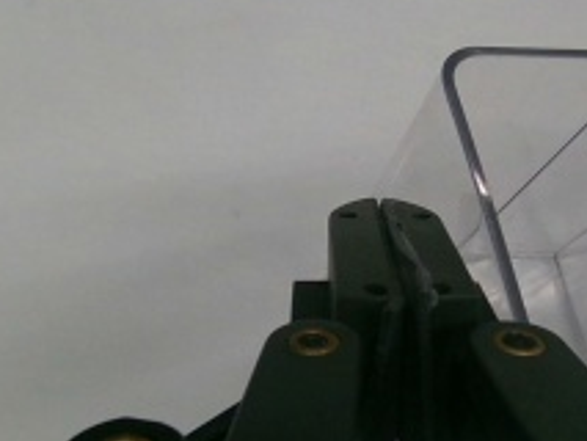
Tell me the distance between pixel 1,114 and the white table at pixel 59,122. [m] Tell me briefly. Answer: 0.017 m
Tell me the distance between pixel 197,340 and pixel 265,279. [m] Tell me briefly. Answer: 0.028 m
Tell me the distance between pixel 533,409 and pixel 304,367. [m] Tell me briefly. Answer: 0.026 m
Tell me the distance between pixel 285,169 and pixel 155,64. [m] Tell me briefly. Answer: 0.057 m
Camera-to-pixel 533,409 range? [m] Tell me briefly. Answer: The camera is 0.061 m from pixel 533,409.
